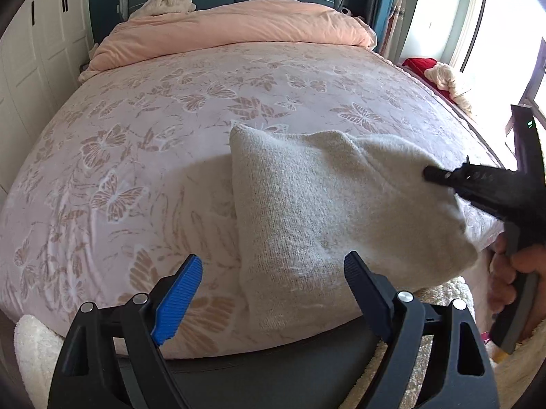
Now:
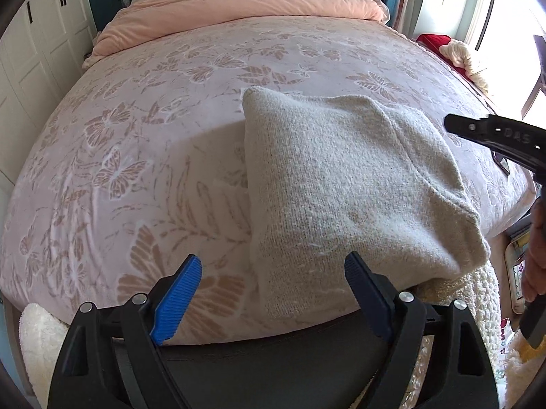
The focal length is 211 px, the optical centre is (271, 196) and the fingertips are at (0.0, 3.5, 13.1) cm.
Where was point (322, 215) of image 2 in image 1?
[300, 243]
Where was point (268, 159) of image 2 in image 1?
[253, 197]
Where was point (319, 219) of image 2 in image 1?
[297, 247]
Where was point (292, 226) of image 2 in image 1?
[275, 253]
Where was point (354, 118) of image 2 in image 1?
[327, 154]
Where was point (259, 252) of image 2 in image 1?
[248, 276]
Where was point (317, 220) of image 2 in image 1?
[296, 248]
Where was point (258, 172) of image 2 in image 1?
[245, 207]
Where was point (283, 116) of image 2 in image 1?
[265, 156]
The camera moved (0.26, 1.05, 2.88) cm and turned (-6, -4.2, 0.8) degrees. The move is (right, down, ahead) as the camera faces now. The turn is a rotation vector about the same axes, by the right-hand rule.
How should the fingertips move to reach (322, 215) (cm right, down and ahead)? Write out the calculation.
Same point in image 1: (300, 243)
Lens distortion: small
Without the rotation = (300, 243) rotated by (6, 4.2, -0.8) degrees = (316, 220)
Shift in x = 316 - 322 = -6 px, too small to triangulate
Depth by eye: about 14.8 cm
Right of the camera = (x - centre x) * depth / focal length = (322 - 271) * 14.8 / 211 = 3.6 cm
Down from the camera = (y - centre y) * depth / focal length = (215 - 196) * 14.8 / 211 = 1.3 cm
Offset = (right, down, depth) - fingertips = (3.6, 1.3, 14.8) - (0.0, 3.5, 13.1) = (3.6, -2.2, 1.7) cm
Would closing now pinch that exact spot? no
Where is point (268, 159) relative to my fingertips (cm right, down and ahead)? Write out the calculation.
Same point in image 1: (253, 197)
Lens distortion: small
Without the rotation = (253, 197) rotated by (6, 4.2, -0.8) degrees = (268, 175)
Shift in y = 175 - 159 = 16 px
Pixels from centre = 175 - 196 = -21 px
Depth = (focal length * move down - pixels from centre * move ahead) / shift = (211 * 1.05 - (-21) * 2.88) / 16 = (221.55 - (-60.48)) / 16 = 282.03 / 16 = 17.6 cm
Right of the camera = (x - centre x) * depth / focal length = (268 - 271) * 17.6 / 211 = -0.3 cm
Down from the camera = (y - centre y) * depth / focal length = (159 - 196) * 17.6 / 211 = -3.1 cm
Offset = (right, down, depth) - fingertips = (-0.3, -3.1, 17.6) - (0.0, 3.5, 13.1) = (-0.3, -6.6, 4.5) cm
Would closing now pinch that exact spot? no
